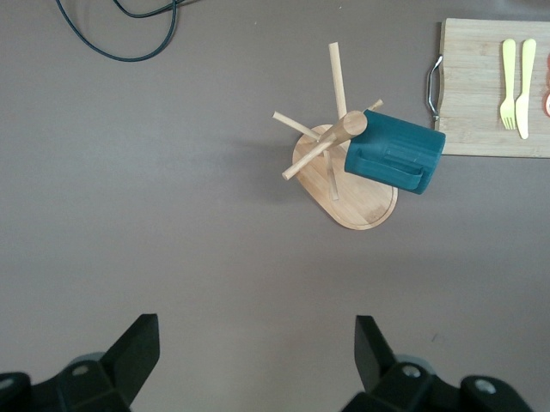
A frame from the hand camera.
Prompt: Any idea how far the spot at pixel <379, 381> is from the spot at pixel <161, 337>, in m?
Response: My estimate is 0.624 m.

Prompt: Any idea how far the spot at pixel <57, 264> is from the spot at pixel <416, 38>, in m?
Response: My estimate is 0.792 m.

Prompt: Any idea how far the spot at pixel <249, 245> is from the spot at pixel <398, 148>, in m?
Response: My estimate is 0.353 m.

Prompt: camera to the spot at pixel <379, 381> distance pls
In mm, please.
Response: I'd estimate 110 mm.

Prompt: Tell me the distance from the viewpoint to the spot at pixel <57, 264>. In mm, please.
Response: I'd estimate 627 mm.

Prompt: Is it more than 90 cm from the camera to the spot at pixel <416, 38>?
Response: no

